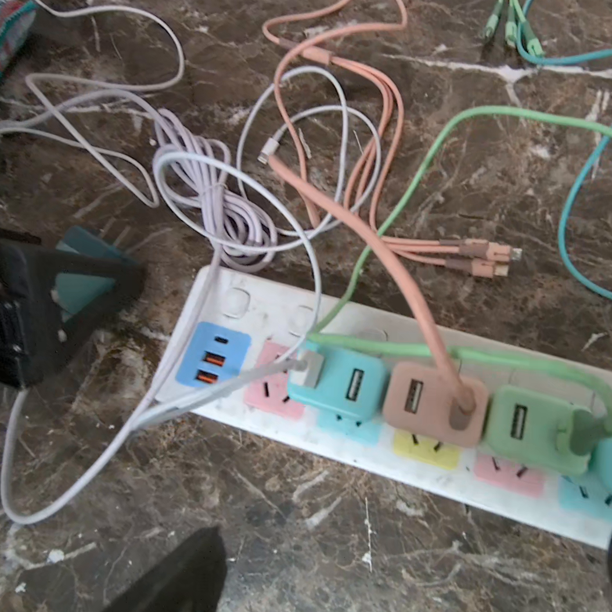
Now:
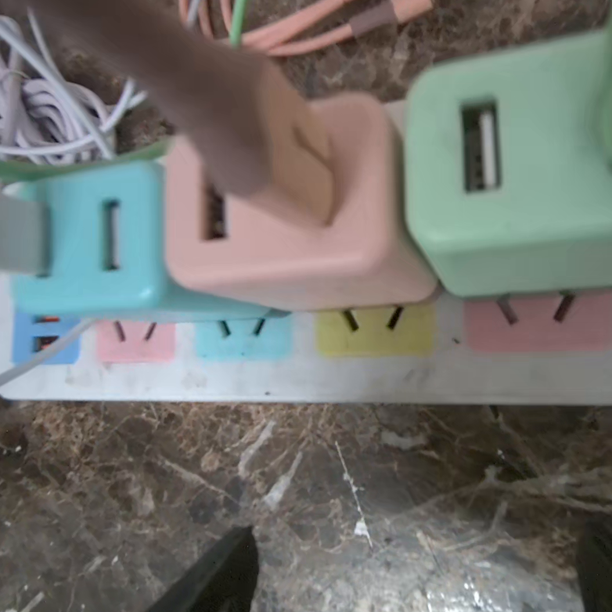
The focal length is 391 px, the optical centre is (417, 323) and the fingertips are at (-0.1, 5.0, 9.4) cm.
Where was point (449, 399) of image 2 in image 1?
[449, 495]
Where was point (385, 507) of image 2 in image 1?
[386, 548]
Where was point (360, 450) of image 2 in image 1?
[380, 507]
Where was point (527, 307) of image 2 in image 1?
[505, 465]
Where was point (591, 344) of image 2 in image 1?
[530, 493]
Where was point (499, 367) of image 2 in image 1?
[485, 490]
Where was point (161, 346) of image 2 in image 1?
[293, 410]
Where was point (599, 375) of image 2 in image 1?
[530, 509]
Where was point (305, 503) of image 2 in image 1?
[334, 531]
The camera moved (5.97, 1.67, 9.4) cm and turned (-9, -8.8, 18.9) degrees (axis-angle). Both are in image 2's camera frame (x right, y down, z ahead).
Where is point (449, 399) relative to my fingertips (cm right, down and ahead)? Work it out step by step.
Match in image 1: (449, 495)
Lens distortion: small
Corrected for the turn = (449, 495) rotated by (9, 8.8, -18.9) degrees = (550, 403)
Shift in x = 550 - 449 = 101 px
Pixels from centre = 550 - 417 = 133 px
Depth = (focal length * move right - pixels from centre * move ahead) / shift = (391 * 5.97 - 133 * 9.4) / 101 = (2334.27 - 1250.2) / 101 = 1084.07 / 101 = 10.7 cm
Right of the camera = (x - centre x) * depth / focal length = (449 - 417) * 10.7 / 391 = 0.9 cm
Down from the camera = (y - centre y) * depth / focal length = (399 - 323) * 10.7 / 391 = 2.1 cm
Offset = (right, down, depth) - fingertips = (0.9, 2.1, 10.7) - (-0.1, 5.0, 9.4) = (1.0, -2.9, 1.3) cm
Between the fingers? no
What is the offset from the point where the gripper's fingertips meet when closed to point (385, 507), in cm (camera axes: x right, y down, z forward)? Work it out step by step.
Match in image 1: (386, 548)
Lens distortion: small
Corrected for the turn = (386, 548) rotated by (9, 8.8, -18.9) degrees = (506, 464)
Shift in x = 506 - 385 = 121 px
Pixels from centre = 506 - 417 = 89 px
Depth = (focal length * move right - pixels from centre * move ahead) / shift = (391 * 5.97 - 89 * 9.4) / 121 = (2334.27 - 836.6) / 121 = 1497.67 / 121 = 12.4 cm
Right of the camera ~ -1.0 cm
Down from the camera ~ 5.4 cm
Offset = (right, down, depth) - fingertips = (-1.0, 5.4, 12.4) - (-0.1, 5.0, 9.4) = (-0.9, 0.4, 3.0) cm
Between the fingers? no
